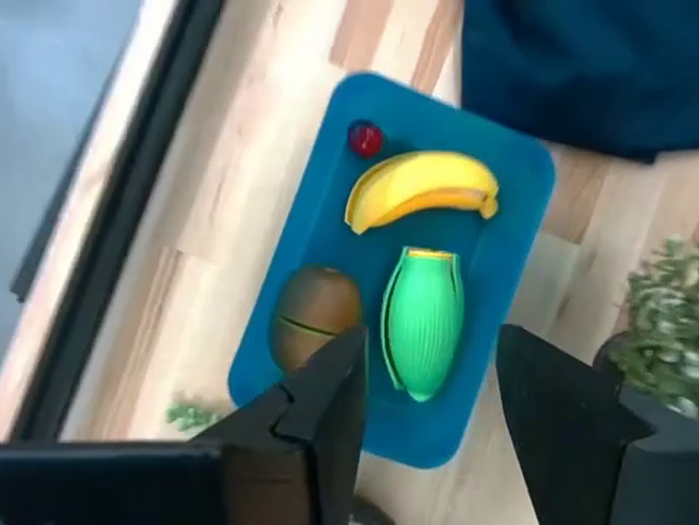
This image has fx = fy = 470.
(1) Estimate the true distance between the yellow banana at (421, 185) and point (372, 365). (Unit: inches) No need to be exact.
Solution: 5 in or so.
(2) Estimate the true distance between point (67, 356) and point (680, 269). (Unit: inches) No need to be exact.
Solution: 13 in or so.
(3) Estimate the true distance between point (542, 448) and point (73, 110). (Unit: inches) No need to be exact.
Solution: 53 in or so.
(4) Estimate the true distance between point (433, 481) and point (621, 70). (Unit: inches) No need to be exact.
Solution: 12 in or so.
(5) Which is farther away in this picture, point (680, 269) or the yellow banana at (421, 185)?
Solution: The yellow banana at (421, 185), it's more distant.
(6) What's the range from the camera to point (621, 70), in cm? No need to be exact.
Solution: That's 29 cm.
